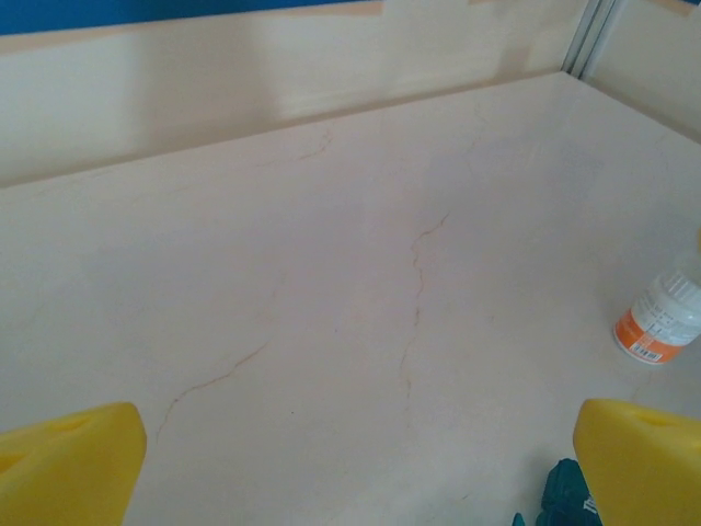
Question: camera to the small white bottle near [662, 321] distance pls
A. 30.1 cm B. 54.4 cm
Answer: A. 30.1 cm

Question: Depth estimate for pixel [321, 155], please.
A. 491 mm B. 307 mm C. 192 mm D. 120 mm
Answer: A. 491 mm

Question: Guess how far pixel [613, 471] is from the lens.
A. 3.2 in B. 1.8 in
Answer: A. 3.2 in

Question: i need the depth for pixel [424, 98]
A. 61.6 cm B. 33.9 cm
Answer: A. 61.6 cm

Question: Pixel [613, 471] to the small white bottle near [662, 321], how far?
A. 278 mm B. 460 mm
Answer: A. 278 mm

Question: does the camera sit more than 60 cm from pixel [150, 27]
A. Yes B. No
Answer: B. No

